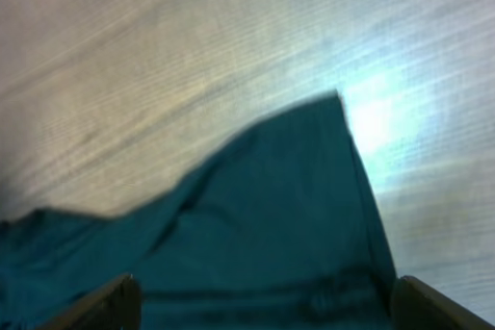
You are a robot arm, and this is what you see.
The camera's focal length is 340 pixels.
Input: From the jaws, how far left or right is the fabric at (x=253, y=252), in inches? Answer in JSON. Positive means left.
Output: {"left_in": 0.5}
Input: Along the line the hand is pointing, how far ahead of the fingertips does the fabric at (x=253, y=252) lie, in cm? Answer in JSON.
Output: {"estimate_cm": 17.3}
